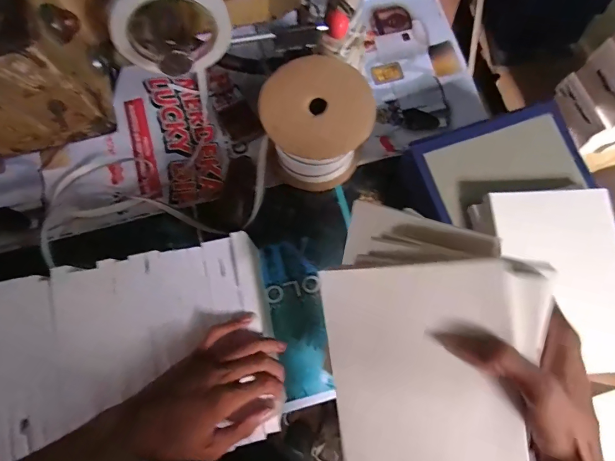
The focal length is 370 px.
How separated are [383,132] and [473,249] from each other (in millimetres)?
320

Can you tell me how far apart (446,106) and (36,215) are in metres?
0.656

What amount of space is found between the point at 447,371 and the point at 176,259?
0.283 metres

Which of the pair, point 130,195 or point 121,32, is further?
point 130,195

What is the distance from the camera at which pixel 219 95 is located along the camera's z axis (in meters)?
0.584

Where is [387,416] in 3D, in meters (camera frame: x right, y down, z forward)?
(0.070, 0.163, 0.324)

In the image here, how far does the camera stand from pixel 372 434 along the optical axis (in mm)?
327

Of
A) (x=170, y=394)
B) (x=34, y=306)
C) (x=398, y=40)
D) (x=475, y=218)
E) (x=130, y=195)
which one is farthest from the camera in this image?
(x=398, y=40)

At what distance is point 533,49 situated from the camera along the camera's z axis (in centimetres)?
139.8

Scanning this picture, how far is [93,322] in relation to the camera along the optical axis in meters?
0.387

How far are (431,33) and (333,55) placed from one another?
24.8 centimetres

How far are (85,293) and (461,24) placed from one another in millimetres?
1633

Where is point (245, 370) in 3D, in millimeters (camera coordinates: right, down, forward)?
(-59, 132, 350)

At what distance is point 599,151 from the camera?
1.334 meters

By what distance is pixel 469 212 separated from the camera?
45.7cm

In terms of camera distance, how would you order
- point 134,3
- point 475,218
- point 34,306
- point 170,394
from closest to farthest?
point 134,3, point 170,394, point 34,306, point 475,218

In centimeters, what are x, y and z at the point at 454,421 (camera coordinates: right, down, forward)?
(11.9, 15.4, 29.9)

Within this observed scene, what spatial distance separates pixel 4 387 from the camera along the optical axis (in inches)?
14.40

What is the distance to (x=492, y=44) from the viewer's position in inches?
56.71

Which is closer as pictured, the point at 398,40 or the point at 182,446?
the point at 182,446

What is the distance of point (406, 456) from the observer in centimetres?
31.6

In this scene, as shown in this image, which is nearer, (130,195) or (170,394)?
(170,394)

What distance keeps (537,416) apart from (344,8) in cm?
43.1
